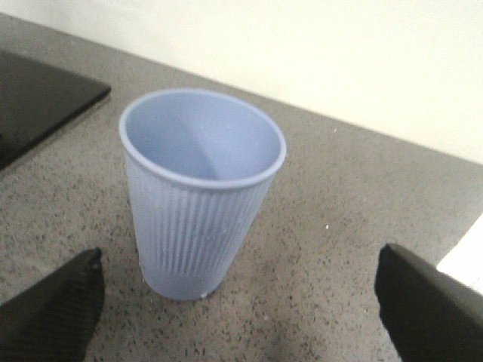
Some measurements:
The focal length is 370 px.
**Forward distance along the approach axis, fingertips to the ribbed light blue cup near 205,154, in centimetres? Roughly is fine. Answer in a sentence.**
Along the gripper's pointing direction, the ribbed light blue cup near 205,154 lies ahead of the fingertips by 12 cm.

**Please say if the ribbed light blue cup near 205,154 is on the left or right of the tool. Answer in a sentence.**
To bring the tool in line with the ribbed light blue cup near 205,154, nudge it left.

